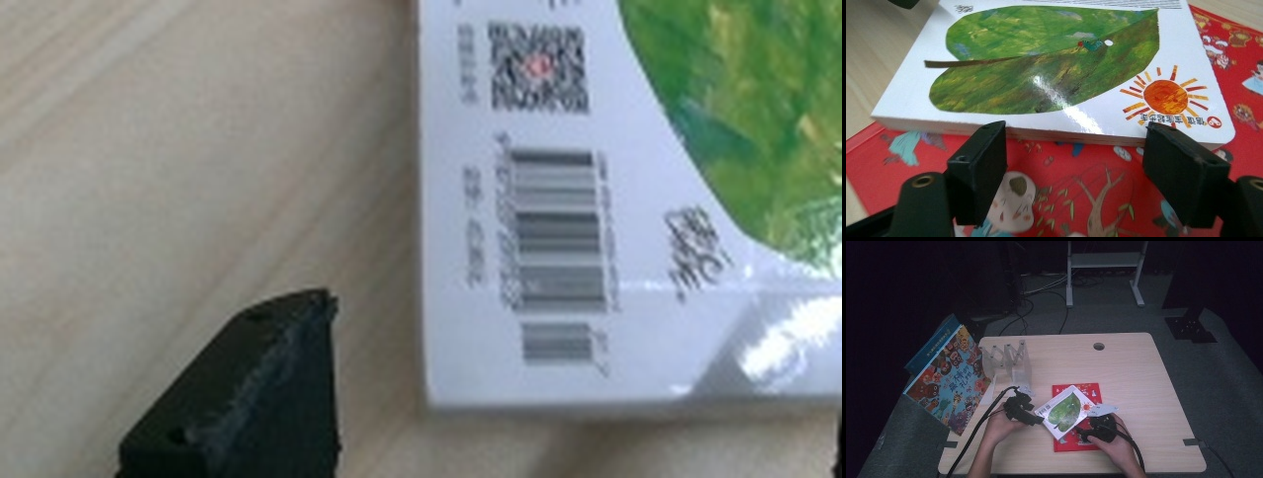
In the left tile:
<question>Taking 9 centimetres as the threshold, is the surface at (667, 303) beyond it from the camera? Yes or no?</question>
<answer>Yes</answer>
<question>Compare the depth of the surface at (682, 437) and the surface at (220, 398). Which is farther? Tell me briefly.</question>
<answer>Farther: the surface at (682, 437)</answer>
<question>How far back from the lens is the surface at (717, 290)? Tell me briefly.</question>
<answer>It's about 11.4 centimetres away.</answer>
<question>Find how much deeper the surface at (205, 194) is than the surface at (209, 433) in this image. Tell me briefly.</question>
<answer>Around 7.3 centimetres, I think.</answer>
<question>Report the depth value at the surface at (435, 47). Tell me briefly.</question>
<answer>About 12.5 centimetres.</answer>
